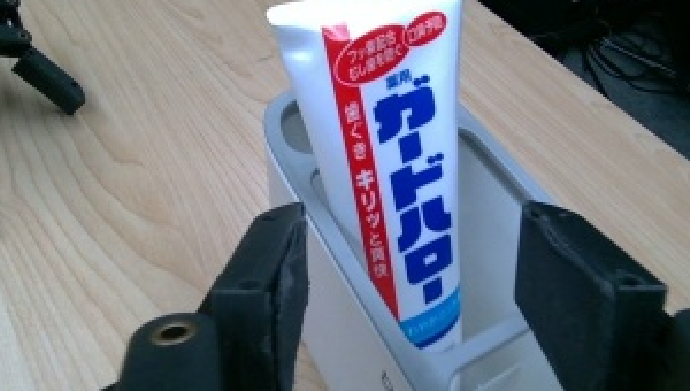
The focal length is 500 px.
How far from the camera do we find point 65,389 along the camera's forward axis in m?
0.223

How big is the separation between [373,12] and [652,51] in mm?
1959

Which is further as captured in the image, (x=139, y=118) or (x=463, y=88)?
(x=463, y=88)

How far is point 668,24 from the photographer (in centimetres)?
168.4

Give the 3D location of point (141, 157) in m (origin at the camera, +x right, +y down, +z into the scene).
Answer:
(-0.124, -0.023, 0.313)

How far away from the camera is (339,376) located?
199mm

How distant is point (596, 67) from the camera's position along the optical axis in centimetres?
161.7

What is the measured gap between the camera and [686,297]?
0.283 meters

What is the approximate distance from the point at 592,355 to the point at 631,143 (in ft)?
1.149

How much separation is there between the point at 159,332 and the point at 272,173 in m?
0.116

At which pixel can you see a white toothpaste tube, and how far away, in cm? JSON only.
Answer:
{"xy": [392, 146], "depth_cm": 14.4}

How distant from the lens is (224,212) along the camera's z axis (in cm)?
29.2

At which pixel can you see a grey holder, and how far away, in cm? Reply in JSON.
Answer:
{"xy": [369, 387], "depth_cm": 16.2}

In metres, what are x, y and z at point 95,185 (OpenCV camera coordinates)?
(-0.144, -0.006, 0.297)

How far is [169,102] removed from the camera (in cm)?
34.7

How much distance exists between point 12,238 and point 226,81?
6.61 inches

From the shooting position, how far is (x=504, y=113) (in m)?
0.373

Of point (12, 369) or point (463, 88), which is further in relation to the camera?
point (463, 88)

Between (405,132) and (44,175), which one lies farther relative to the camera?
(44,175)
